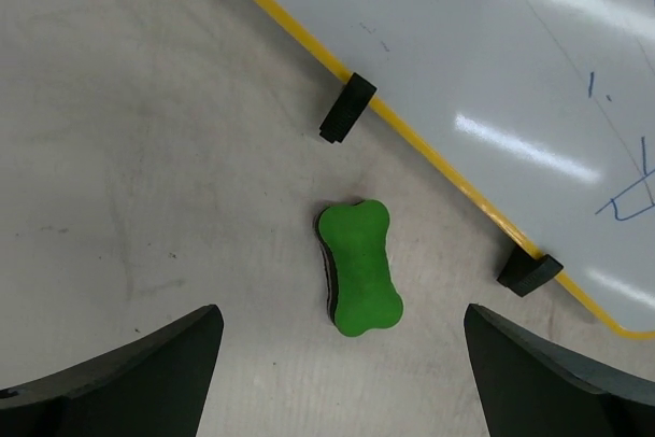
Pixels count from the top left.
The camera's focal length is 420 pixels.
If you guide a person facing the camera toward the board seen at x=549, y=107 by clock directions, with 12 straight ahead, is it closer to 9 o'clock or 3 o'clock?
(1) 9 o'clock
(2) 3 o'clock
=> 1
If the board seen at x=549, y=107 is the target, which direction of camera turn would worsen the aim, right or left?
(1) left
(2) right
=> 1
